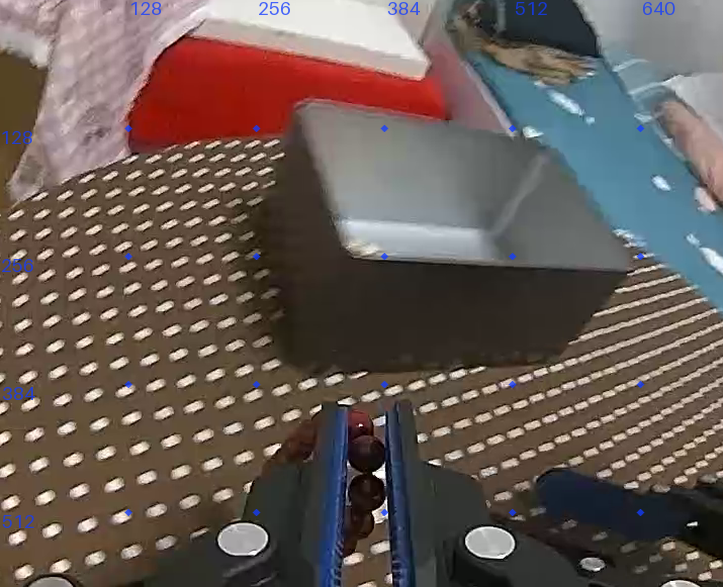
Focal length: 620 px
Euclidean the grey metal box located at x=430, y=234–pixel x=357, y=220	44 mm
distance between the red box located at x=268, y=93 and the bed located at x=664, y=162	951 mm
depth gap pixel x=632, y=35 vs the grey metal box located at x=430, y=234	1352 mm
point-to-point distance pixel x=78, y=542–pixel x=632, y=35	1988 mm
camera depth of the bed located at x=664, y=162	1378 mm
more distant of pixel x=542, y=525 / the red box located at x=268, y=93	the red box located at x=268, y=93
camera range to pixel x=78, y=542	172 mm
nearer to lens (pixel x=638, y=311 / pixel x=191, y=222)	pixel x=191, y=222
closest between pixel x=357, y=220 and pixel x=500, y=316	pixel x=500, y=316
